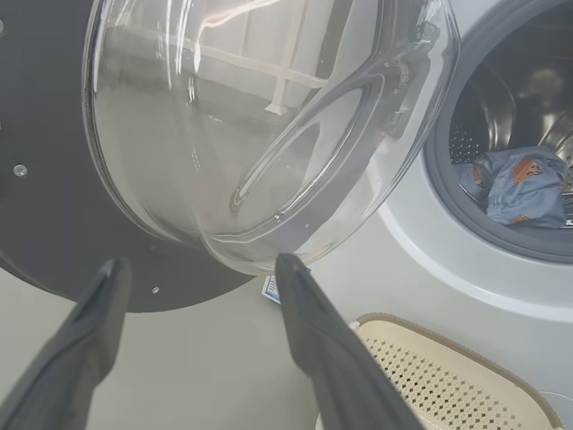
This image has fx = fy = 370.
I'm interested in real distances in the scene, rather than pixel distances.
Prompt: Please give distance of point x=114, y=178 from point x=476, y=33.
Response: About 418 millimetres

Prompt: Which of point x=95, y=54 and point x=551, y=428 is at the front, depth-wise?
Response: Point x=95, y=54

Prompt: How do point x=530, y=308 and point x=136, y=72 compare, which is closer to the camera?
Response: Point x=136, y=72

